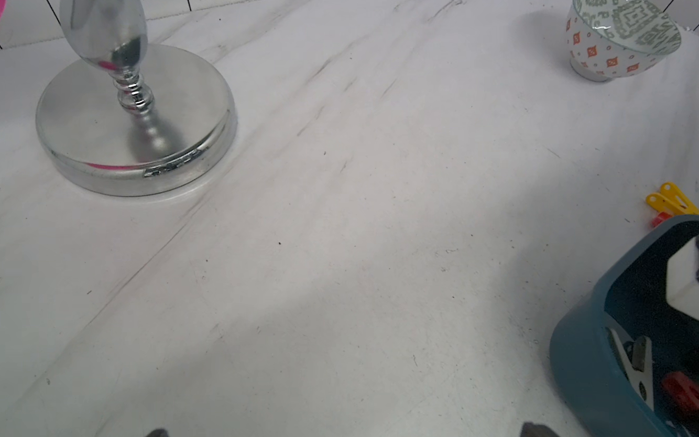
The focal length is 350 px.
In three-dimensional space, how far apart are the surface at column 446, row 403 and the surface at column 643, row 247 (inches)? Roughly is fine. Return JSON.
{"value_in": 6}
closer one? the surface at column 643, row 247 / the surface at column 168, row 402
Return JSON.
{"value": "surface at column 168, row 402"}
From this vantage point, how far off is the surface at column 694, row 377 (inches)? Roughly is fine. Return JSON.
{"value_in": 10}
How do the surface at column 446, row 403 and the surface at column 459, row 46 compare, which is closer to the camera? Return JSON.
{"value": "surface at column 446, row 403"}
Estimate the camera's range to the surface at column 410, row 415. In inches, please. Roughly is fine. Return JSON.
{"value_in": 8}
In three-dimensional space, how far apart are the surface at column 678, row 260 and the surface at column 168, row 402 (inches)? Roughly is fine. Return JSON.
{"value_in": 12}
